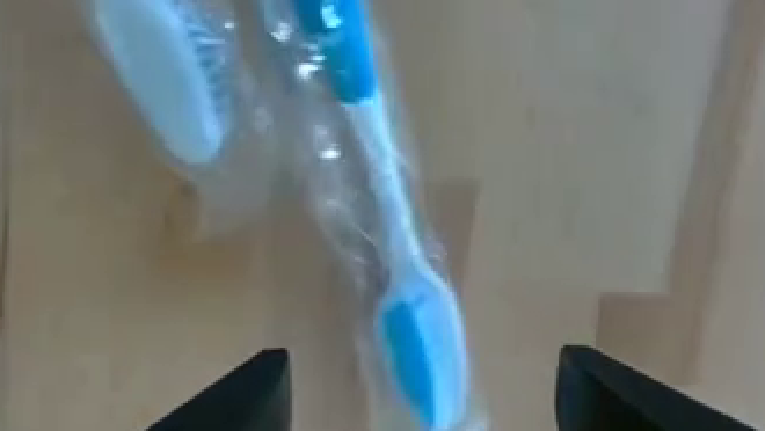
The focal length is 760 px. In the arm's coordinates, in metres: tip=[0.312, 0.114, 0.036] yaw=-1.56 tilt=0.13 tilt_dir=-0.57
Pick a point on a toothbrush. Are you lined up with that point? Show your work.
Toothbrush: at (416, 318)
Going straight down, the gripper lands at: (415, 320)
Gap right in the picture ≈ 0.000 m
Gap up in the picture ≈ 0.000 m
Picture right, in the arm's axes = (cos(yaw), sin(yaw)) = (cos(-1.56), sin(-1.56)) = (0.011, -1.000)
Picture up, in the arm's axes = (-sin(yaw), cos(yaw)) = (1.000, 0.011)
Move = gap right × picture right + gap up × picture up = 0.000 × (0.011, -1.000) + 0.000 × (1.000, 0.011) = (0.000, 0.000) m
New position = tip + move = (0.312, 0.114) + (0.000, 0.000) = (0.312, 0.114) m
Distance to move = √(0.000² + 0.000²) = 0.000 m
Lined up (within 0.02 m)? 0.000 < 0.02, so yes
